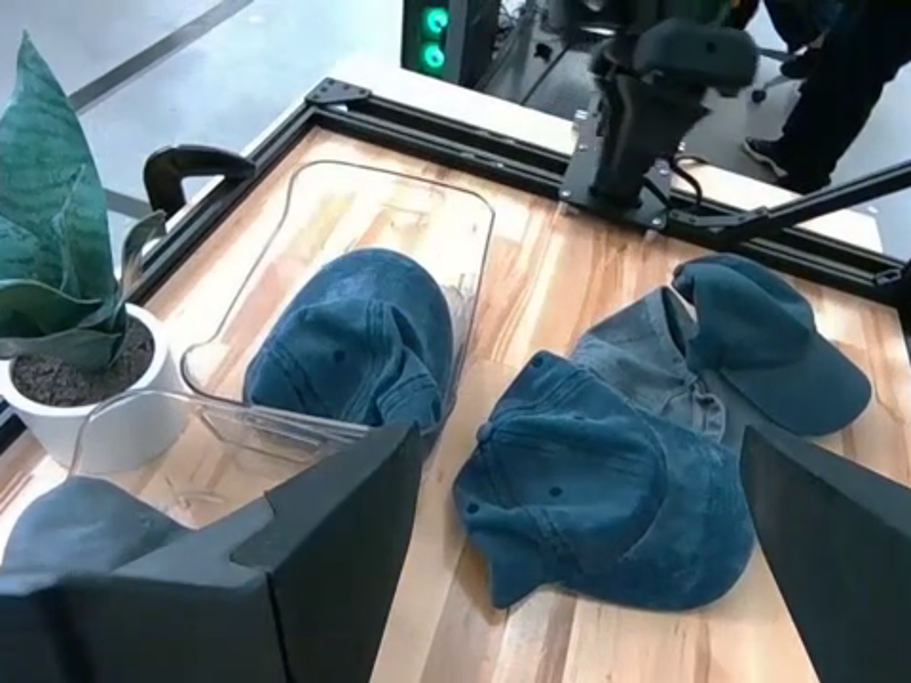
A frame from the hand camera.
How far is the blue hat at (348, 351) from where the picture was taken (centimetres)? 44.4 cm
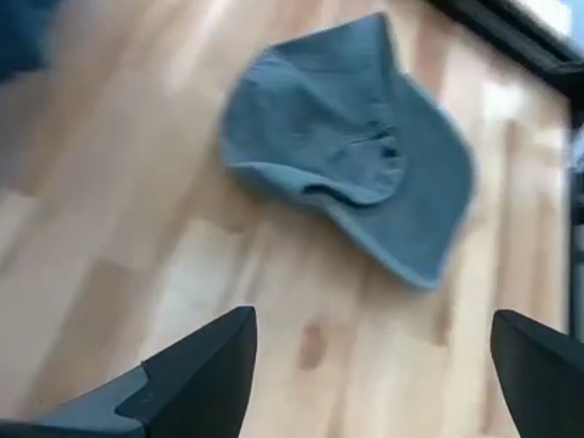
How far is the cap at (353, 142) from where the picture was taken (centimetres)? 39.0 cm
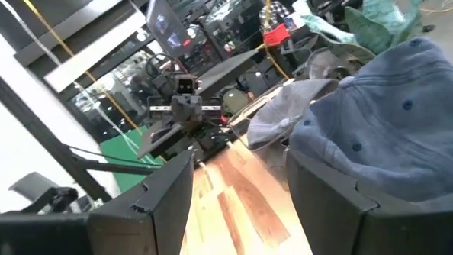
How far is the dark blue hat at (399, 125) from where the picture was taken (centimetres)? 24.1 cm
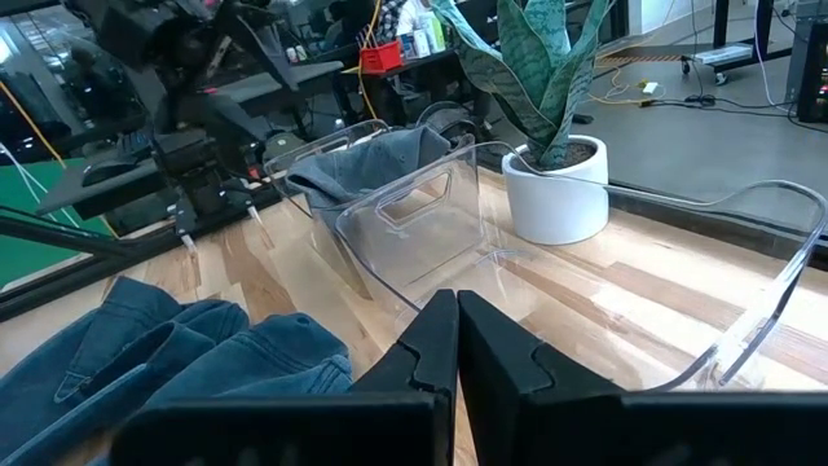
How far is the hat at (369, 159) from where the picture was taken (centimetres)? 46.7 cm
